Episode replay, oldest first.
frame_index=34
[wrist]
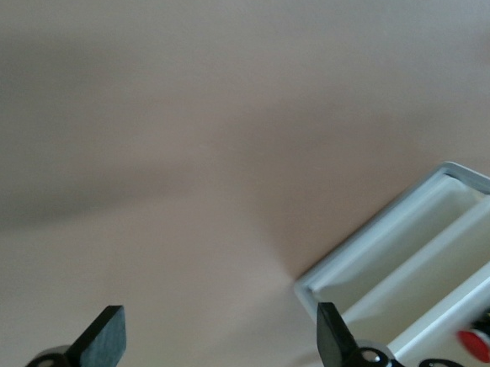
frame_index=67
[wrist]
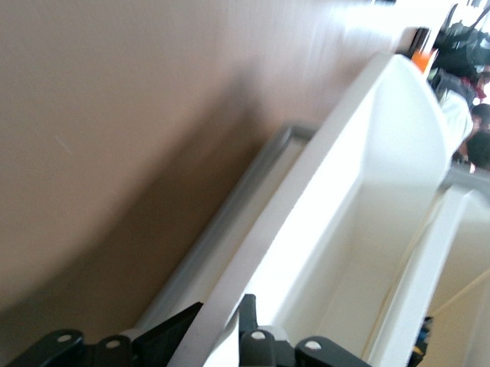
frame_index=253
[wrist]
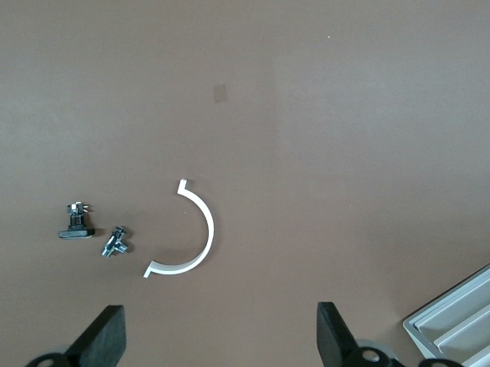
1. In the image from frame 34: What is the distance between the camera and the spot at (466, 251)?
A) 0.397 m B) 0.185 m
A
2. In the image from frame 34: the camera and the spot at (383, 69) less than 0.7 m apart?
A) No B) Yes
B
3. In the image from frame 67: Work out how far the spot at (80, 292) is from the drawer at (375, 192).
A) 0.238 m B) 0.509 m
A
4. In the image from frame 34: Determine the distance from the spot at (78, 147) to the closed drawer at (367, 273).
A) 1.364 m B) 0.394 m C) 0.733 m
B
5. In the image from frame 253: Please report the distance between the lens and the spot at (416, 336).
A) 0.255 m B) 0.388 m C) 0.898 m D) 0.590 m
D
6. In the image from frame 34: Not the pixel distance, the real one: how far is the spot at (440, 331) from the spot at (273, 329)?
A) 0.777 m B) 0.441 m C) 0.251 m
C
